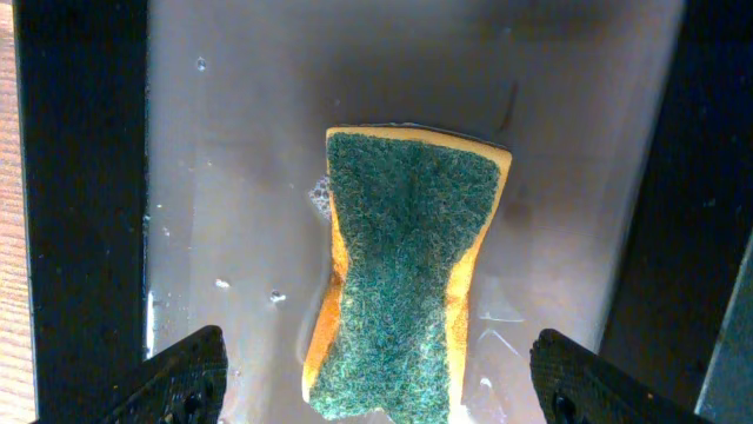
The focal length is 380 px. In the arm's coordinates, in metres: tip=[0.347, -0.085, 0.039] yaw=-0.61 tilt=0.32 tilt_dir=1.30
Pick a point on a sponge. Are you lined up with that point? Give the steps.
Sponge: pixel (417, 178)
Spot straight below the gripper: (383, 317)
Gap right in the image ≈ 0.009 m
Gap up in the image ≈ 0.042 m
Image right, in the arm's axes = (cos(yaw), sin(yaw)) = (cos(-0.61), sin(-0.61)) = (0.820, -0.573)
Image up, in the arm's axes = (-sin(yaw), cos(yaw)) = (0.573, 0.820)
Move = gap right · image right + gap up · image up = 0.009 · (0.820, -0.573) + 0.042 · (0.573, 0.820) = (0.031, 0.029) m
Target = tip + move = (0.347, -0.085) + (0.031, 0.029) = (0.378, -0.056) m
Distance to move = √(0.031² + 0.029²) = 0.042 m
Lined up (within 0.02 m)? 0.042 ≥ 0.02, so no
